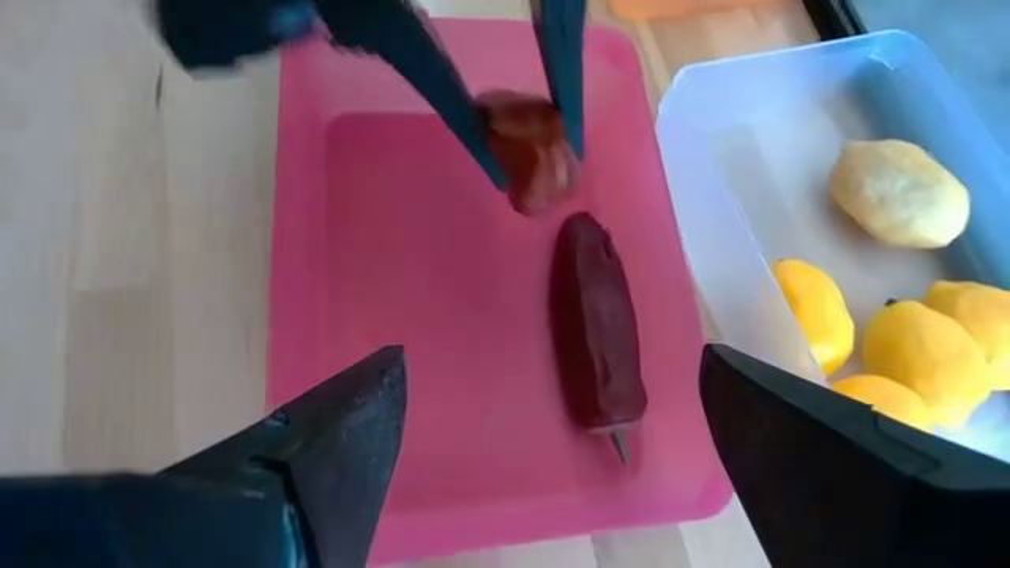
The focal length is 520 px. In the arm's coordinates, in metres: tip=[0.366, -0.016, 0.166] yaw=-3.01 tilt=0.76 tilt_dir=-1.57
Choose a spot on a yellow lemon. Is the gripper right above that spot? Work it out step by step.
Yellow lemon: pixel (811, 292)
Where the gripper would land: (484, 442)
Error right in the image: about 0.169 m
Error up in the image: about 0.075 m
Image right, in the arm's axes = (cos(yaw), sin(yaw)) = (cos(-3.01), sin(-3.01)) = (-0.991, -0.131)
Image up, in the arm's axes = (-sin(yaw), cos(yaw)) = (0.131, -0.991)
Move = error right * image right + error up * image up = 0.169 * (-0.991, -0.131) + 0.075 * (0.131, -0.991) = (-0.158, -0.096) m
Target = tip + move = (0.366, -0.016) + (-0.158, -0.096) = (0.208, -0.112) m
Length of the move = sqrt((-0.158)^2 + (-0.096)^2) = 0.185 m
Lined up (within 0.02 m)? 0.185 >= 0.02, so no
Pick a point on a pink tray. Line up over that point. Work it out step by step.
Pink tray: pixel (412, 262)
Where the gripper would land: (484, 442)
Error right in the image: about -0.043 m
Error up in the image: about 0.096 m
Image right, in the arm's axes = (cos(yaw), sin(yaw)) = (cos(-3.01), sin(-3.01)) = (-0.991, -0.131)
Image up, in the arm's axes = (-sin(yaw), cos(yaw)) = (0.131, -0.991)
Move = error right * image right + error up * image up = -0.043 * (-0.991, -0.131) + 0.096 * (0.131, -0.991) = (0.055, -0.090) m
Target = tip + move = (0.366, -0.016) + (0.055, -0.090) = (0.421, -0.106) m
Length of the move = sqrt(0.055^2 + (-0.090)^2) = 0.105 m
Lined up to begin with (within 0.02 m)? 0.105 >= 0.02, so no
